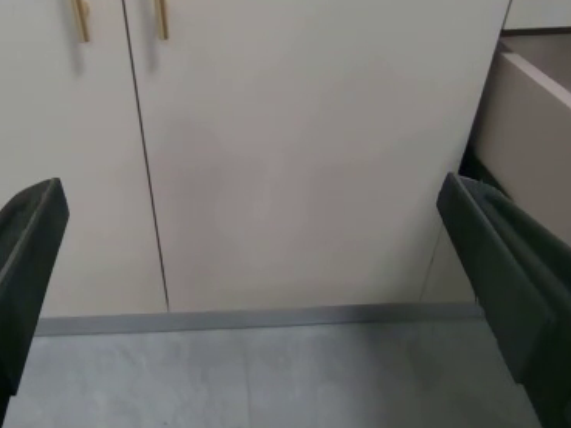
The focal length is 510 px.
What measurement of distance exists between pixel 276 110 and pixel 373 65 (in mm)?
122

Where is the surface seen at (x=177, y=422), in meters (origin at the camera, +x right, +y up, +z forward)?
(-0.173, -0.332, 0.783)

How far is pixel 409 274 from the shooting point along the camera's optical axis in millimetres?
824

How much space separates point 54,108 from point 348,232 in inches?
17.06

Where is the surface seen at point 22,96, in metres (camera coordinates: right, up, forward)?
(-0.307, 0.138, 0.553)

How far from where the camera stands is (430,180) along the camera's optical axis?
71.0 cm

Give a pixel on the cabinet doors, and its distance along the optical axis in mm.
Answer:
(313, 115), 626 mm

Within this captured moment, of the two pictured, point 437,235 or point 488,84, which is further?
point 437,235

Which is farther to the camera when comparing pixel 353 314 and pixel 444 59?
pixel 353 314

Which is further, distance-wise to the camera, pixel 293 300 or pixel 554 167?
pixel 293 300

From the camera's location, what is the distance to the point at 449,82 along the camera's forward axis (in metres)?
0.627

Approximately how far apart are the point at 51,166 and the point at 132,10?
0.229m

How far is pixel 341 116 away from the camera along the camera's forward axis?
2.077 ft

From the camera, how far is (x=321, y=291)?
823 millimetres

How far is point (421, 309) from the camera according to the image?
960 millimetres

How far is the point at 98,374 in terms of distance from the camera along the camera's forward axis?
0.833 meters

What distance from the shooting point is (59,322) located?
0.863 m

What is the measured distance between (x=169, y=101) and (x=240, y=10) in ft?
0.433
